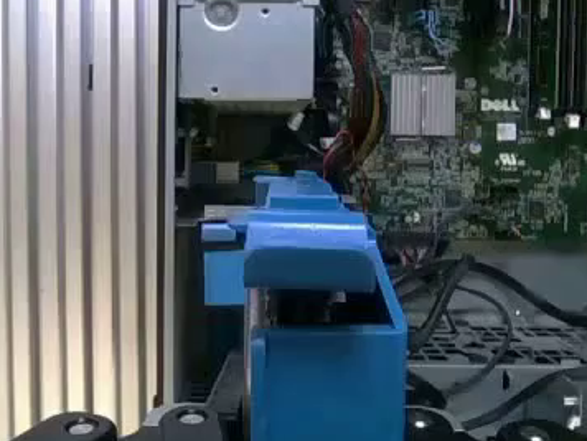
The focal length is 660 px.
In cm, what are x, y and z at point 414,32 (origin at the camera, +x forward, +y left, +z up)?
(44.1, -8.1, 12.7)

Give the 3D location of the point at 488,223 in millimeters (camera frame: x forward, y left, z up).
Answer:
(462, -134, -2)

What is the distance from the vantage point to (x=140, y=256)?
468 mm

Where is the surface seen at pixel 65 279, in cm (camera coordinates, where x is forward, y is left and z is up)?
(46.5, 16.5, -4.3)

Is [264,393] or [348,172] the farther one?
[348,172]

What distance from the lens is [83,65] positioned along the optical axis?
0.451 m

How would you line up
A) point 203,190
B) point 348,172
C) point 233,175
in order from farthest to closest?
point 348,172
point 233,175
point 203,190

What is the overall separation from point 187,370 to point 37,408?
161 mm

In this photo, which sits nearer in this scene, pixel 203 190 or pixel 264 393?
pixel 264 393

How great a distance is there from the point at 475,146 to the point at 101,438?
38.7 centimetres

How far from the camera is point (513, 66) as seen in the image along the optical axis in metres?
0.450

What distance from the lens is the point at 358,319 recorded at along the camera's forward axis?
0.375 ft

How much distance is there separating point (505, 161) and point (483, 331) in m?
0.117

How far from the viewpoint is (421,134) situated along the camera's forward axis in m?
0.446

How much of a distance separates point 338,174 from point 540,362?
0.160 meters

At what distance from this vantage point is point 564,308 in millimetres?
483

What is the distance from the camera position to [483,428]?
1.271ft

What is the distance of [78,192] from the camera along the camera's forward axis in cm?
45.9

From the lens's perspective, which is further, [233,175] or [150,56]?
[150,56]

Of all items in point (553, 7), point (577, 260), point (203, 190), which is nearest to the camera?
point (203, 190)

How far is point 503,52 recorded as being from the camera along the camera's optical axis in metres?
0.448

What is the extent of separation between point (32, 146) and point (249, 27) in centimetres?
23.3

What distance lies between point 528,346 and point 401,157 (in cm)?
14.5
